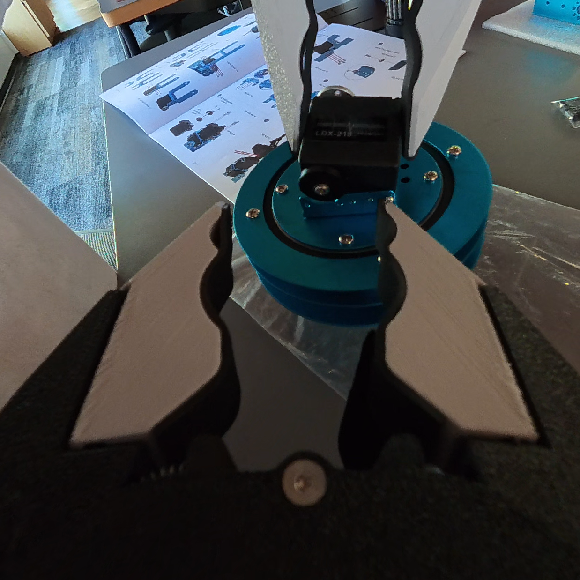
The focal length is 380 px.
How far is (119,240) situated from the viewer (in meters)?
0.33

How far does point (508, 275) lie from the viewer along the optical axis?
0.21 metres

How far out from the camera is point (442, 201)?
0.15m

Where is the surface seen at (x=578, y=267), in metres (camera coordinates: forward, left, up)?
(0.197, -0.158, 0.014)

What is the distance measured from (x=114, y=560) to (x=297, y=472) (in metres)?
0.02

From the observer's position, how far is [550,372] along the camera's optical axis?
7.1 centimetres

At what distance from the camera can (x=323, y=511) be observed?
0.175 feet

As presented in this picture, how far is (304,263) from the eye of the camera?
15.6 centimetres

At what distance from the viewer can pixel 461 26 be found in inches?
4.75

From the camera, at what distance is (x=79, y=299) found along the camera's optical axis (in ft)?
0.79

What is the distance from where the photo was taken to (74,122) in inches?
96.67

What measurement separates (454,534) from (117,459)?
0.05m

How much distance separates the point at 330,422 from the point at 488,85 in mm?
316

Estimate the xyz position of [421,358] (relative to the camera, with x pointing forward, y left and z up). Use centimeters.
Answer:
(7.5, -2.6, -1.3)

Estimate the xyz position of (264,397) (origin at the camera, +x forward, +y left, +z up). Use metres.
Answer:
(0.211, 0.012, -0.055)
